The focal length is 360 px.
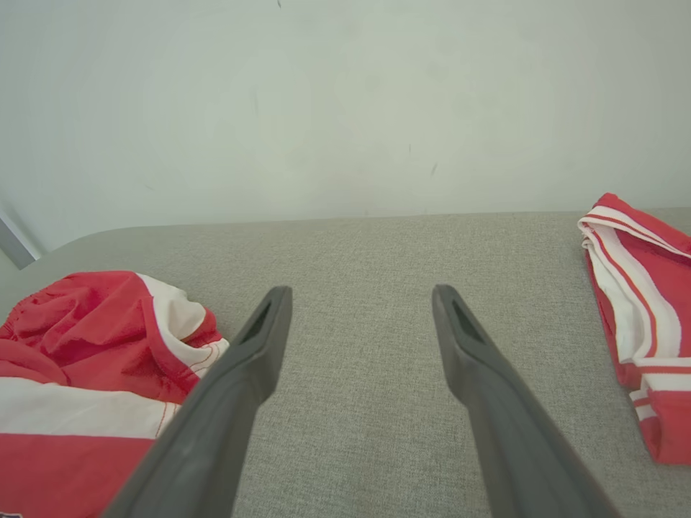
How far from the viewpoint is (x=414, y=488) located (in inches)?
6.71

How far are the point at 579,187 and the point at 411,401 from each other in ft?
1.383

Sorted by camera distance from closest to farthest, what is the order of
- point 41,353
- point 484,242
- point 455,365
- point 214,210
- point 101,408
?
1. point 455,365
2. point 101,408
3. point 41,353
4. point 484,242
5. point 214,210

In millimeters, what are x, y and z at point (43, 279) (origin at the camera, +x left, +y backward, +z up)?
(391, -475, -27)

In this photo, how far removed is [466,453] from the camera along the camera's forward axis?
6.99 inches

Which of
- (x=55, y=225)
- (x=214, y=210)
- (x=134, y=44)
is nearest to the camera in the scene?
(x=134, y=44)

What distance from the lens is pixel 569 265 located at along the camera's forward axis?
27.2 centimetres

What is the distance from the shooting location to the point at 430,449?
0.183m

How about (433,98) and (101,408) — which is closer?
(101,408)

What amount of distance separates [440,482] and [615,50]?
0.471 metres

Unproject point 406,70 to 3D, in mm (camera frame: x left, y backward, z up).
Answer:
(-78, -444, 242)

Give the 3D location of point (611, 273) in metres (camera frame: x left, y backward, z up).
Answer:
(-0.182, -0.227, -0.010)

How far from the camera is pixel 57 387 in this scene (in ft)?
0.688

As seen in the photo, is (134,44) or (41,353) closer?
(41,353)

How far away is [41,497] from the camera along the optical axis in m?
0.175

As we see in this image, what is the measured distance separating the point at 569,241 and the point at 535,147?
20.6cm

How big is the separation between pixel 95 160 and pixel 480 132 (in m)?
0.705

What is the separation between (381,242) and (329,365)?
158 mm

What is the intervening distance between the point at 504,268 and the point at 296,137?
384 millimetres

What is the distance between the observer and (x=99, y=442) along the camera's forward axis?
0.190 m

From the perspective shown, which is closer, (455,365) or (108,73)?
(455,365)

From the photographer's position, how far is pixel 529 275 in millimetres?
270

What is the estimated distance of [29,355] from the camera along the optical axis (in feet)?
0.811
